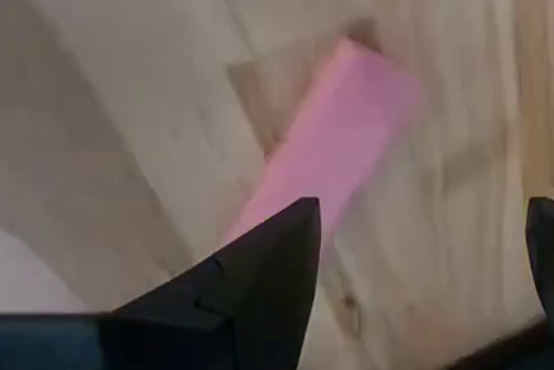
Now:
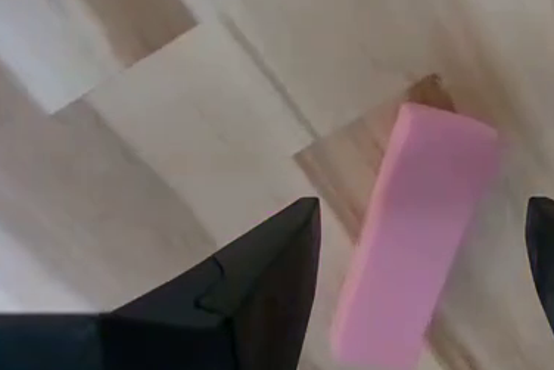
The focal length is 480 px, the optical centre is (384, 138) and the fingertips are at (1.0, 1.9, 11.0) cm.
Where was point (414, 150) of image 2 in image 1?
[346, 85]
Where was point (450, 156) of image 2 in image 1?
[377, 94]
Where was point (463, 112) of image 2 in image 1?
[389, 57]
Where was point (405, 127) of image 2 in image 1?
[343, 63]
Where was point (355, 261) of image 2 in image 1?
[267, 178]
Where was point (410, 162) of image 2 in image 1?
[340, 96]
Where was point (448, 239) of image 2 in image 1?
[357, 168]
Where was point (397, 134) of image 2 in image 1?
[333, 67]
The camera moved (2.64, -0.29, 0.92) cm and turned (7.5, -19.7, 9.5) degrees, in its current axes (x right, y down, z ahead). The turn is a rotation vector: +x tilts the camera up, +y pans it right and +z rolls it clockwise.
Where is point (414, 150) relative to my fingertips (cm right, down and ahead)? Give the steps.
Same point in image 1: (346, 85)
Lens distortion: small
With the camera's turn undone = (346, 85) rotated by (-7.5, 19.7, -9.5) degrees = (510, 141)
Disparity in x = 510 - 414 = 96 px
Pixels from centre = 510 - 384 = 126 px
Depth = (focal length · move right - pixels from centre · move ahead) / disparity = (480 · 2.64 - 126 · 0.92) / 96 = (1267.2 - 115.92) / 96 = 1151.28 / 96 = 12.0 cm
Right of the camera = (x - centre x) · depth / focal length = (414 - 384) · 12.0 / 480 = 0.8 cm
Down from the camera = (y - centre y) · depth / focal length = (150 - 138) · 12.0 / 480 = 0.3 cm
From the fingertips = (right, down, depth) - fingertips = (0.8, 0.3, 12.0) - (1.0, 1.9, 11.0) = (-0.2, -1.6, 1.0) cm
Between the fingers? no
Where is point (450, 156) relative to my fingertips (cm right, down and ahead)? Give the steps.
Same point in image 1: (377, 94)
Lens distortion: small
With the camera's turn undone = (377, 94) rotated by (-7.5, 19.7, -9.5) degrees = (545, 144)
Disparity in x = 545 - 450 = 95 px
Pixels from centre = 545 - 384 = 161 px
Depth = (focal length · move right - pixels from centre · move ahead) / disparity = (480 · 2.64 - 161 · 0.92) / 95 = (1267.2 - 148.12) / 95 = 1119.08 / 95 = 11.8 cm
Right of the camera = (x - centre x) · depth / focal length = (450 - 384) · 11.8 / 480 = 1.6 cm
Down from the camera = (y - centre y) · depth / focal length = (156 - 138) · 11.8 / 480 = 0.4 cm
From the fingertips = (right, down, depth) - fingertips = (1.6, 0.4, 11.8) - (1.0, 1.9, 11.0) = (0.6, -1.5, 0.8) cm
Between the fingers? maybe
